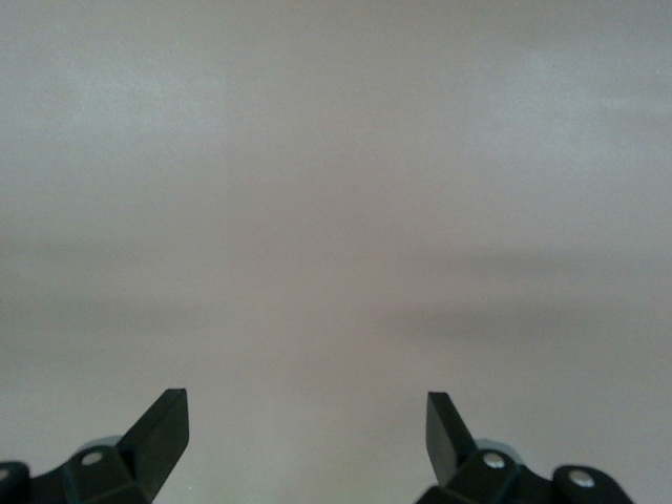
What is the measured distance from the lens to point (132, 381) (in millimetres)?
548

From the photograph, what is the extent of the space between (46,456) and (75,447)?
0.044 meters

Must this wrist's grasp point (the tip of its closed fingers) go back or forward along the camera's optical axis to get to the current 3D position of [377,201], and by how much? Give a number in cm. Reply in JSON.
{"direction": "forward", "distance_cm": 33.5}

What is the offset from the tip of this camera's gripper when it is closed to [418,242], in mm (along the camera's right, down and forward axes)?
(110, -74, 344)

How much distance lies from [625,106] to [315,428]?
563mm

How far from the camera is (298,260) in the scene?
51.4cm

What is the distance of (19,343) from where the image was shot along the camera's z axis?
0.539m

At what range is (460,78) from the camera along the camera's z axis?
1.546 ft

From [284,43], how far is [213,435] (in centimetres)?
51.7

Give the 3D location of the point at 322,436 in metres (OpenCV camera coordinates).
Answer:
(-0.022, 0.254, 0.562)

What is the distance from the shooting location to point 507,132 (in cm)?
48.3

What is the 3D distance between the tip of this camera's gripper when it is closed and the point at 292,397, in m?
0.413

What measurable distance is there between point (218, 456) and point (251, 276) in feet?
0.881

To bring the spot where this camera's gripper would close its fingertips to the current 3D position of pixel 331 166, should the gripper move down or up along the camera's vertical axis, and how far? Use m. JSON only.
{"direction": "up", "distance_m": 0.165}

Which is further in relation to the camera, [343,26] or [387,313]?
[387,313]

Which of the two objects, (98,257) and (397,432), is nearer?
(98,257)

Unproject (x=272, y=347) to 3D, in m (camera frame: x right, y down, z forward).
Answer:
(-0.087, 0.123, 0.536)

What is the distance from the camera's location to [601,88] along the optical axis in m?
0.472

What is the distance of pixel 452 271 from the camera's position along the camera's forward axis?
20.27 inches

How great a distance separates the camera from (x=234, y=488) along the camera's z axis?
58.1 cm

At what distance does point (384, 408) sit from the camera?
1.811ft

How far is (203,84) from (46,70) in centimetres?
18.4

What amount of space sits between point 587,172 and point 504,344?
238 mm

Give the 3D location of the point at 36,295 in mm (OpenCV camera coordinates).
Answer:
(-395, 55, 525)

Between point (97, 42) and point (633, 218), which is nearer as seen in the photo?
point (97, 42)
